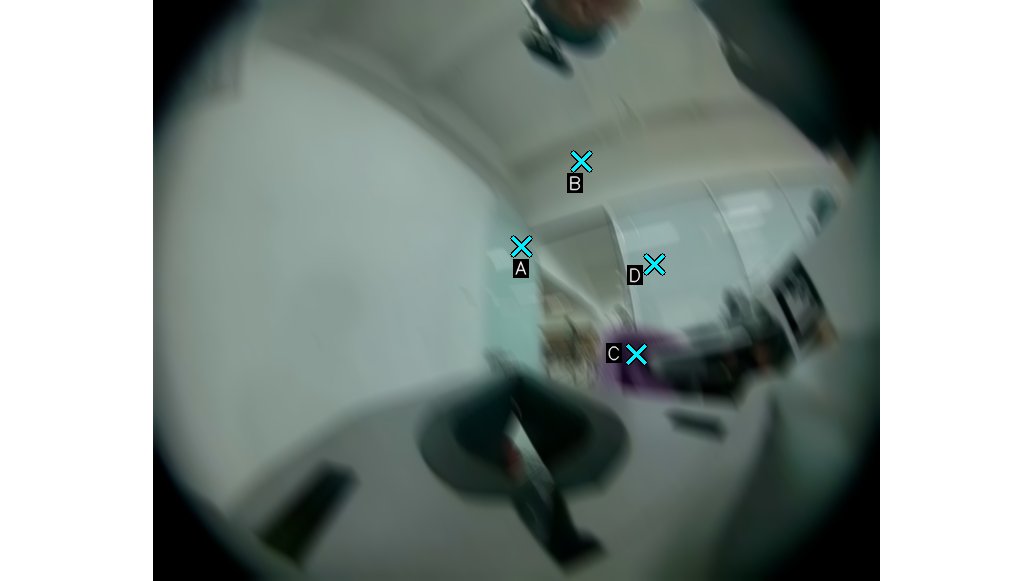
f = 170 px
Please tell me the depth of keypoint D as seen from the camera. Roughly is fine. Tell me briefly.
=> 4 ft or so.
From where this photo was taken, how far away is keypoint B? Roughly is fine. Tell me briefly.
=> I'd estimate 6 ft.
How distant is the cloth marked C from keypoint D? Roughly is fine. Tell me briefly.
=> roughly 5 ft
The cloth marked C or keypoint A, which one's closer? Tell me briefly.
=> The cloth marked C is closer.
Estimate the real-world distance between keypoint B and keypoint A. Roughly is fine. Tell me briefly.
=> Roughly 5 ft.
